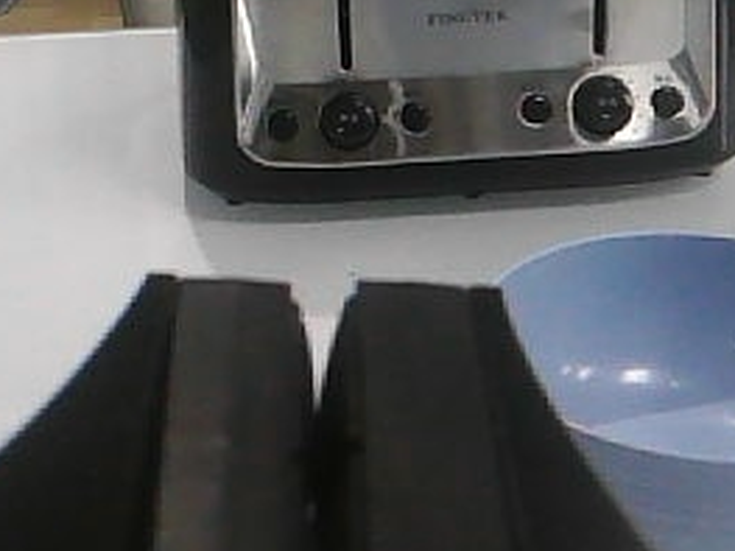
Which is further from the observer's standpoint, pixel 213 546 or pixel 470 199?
pixel 470 199

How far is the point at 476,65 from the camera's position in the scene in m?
0.599

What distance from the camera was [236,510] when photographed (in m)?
0.088

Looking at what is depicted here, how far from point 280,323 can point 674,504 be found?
0.275m

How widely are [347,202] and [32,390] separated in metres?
0.184

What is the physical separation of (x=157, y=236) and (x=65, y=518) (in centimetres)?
53.5

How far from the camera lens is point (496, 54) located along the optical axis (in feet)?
1.963

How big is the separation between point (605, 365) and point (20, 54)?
0.518 meters

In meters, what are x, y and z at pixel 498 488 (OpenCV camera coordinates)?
(0.008, 0.013, 0.089)

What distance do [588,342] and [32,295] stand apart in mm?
235

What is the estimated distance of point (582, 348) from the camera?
0.462 meters

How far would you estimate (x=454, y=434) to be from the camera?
0.094 m

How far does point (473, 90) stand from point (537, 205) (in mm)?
62

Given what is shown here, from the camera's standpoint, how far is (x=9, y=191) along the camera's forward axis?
26.07 inches

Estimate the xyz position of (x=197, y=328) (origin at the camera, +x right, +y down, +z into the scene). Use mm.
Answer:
(-13, 4, 107)

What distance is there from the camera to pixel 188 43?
599 millimetres

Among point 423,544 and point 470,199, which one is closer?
point 423,544

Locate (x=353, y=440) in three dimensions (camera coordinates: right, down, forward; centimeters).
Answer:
(-0.1, 1.1, 9.3)

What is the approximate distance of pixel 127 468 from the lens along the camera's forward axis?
8.8 cm

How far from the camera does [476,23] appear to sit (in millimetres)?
592
